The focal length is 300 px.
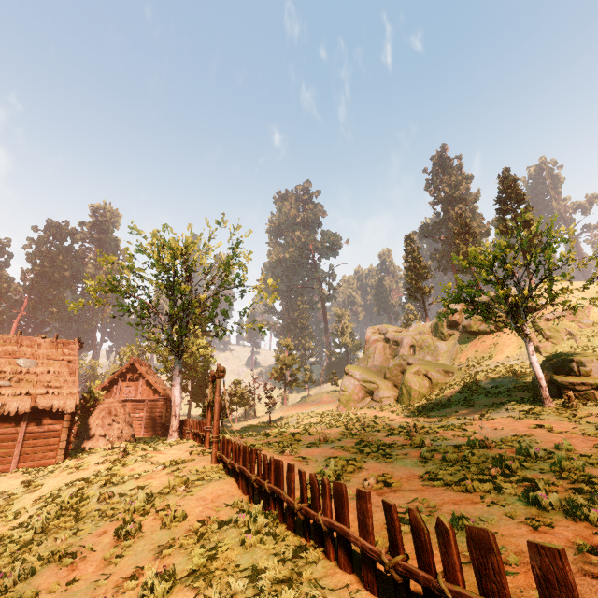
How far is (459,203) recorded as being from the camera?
2564 inches

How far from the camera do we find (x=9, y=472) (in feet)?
52.6

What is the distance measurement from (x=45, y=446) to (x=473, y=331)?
38.2 m

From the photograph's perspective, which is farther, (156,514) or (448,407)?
(448,407)

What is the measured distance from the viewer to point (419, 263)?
172ft

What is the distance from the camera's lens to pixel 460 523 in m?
5.42

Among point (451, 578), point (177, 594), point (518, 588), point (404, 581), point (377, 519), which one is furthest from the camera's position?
point (377, 519)

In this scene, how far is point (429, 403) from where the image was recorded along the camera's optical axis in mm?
25359

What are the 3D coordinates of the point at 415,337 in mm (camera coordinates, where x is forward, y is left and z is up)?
(42250, -16438, -5479)

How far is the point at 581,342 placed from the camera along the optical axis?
2489 centimetres

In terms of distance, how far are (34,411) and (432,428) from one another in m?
22.3

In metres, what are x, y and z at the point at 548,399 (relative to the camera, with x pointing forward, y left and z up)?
(15.46, -12.92, -5.19)

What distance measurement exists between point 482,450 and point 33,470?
818 inches

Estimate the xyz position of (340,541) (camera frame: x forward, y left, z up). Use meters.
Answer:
(4.83, -0.67, -3.92)

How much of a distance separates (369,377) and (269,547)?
29083 millimetres

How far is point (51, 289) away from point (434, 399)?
247 ft

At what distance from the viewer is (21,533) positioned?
9.26 metres

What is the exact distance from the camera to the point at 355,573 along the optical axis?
15.1 feet

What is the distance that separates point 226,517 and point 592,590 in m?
6.94

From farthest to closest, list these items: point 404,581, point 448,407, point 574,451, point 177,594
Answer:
point 448,407 → point 574,451 → point 177,594 → point 404,581

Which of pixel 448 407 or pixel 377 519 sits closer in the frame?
pixel 377 519

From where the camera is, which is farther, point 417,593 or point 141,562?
point 141,562

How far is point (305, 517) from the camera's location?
18.9ft
